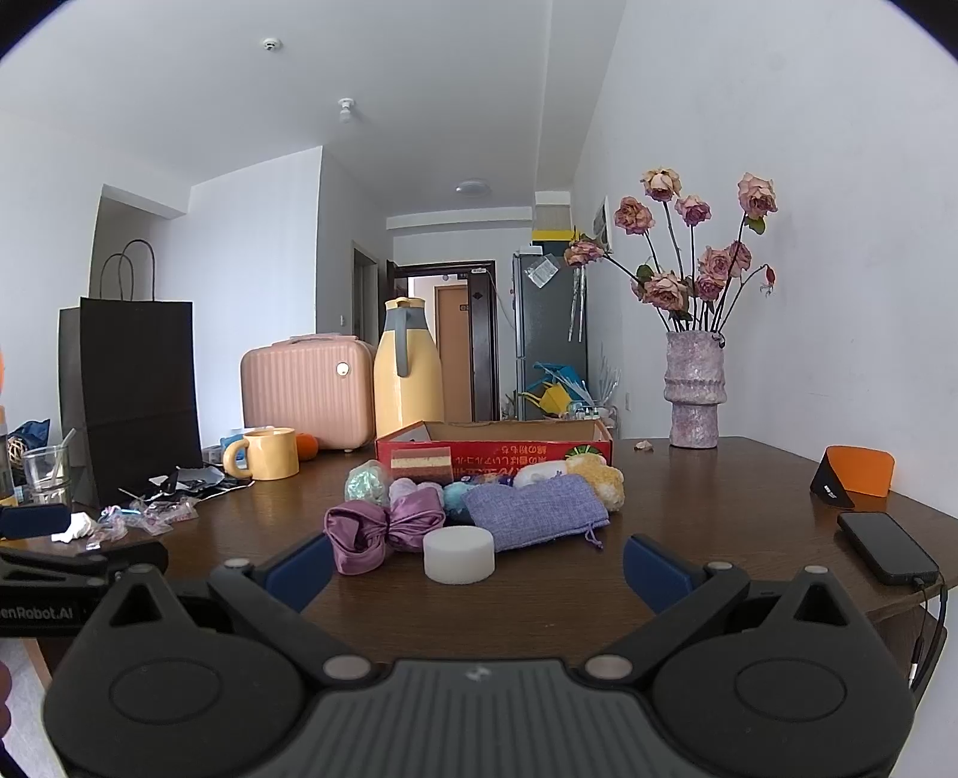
(1) How far away from the viewer does the red box at x=477, y=447 sit?
a: 0.211 m
b: 0.583 m
c: 0.351 m
Solution: b
(2) Does a 0.082 m opening suffice to grasp the white roll at x=457, y=555 across its width?
a: No
b: Yes
Solution: b
(3) Ranking the flower vase at x=693, y=355 and the yellow mug at x=270, y=458 by distance from the camera, which comes out farther?
a: the flower vase
b: the yellow mug
Solution: a
